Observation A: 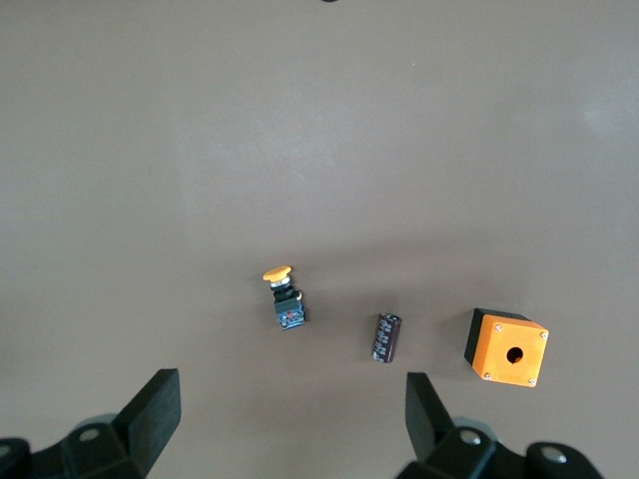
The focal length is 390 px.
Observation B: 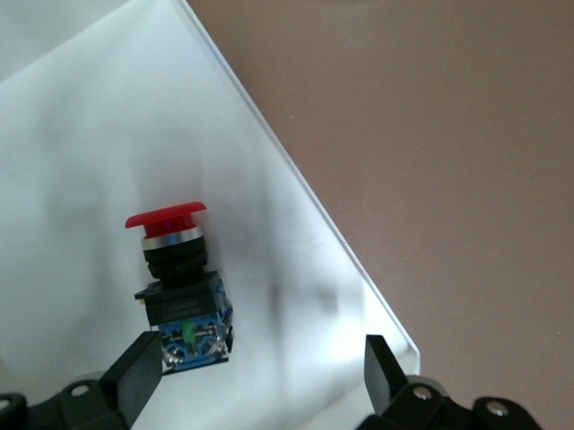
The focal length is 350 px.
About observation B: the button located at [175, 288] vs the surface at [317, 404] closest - The button located at [175, 288].
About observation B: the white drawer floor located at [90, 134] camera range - 190 mm.
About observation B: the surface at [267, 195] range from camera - 193 mm.
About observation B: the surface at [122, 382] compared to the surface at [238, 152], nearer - The surface at [122, 382].
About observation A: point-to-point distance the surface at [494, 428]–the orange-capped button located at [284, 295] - 371 mm.
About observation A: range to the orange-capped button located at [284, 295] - 510 mm.
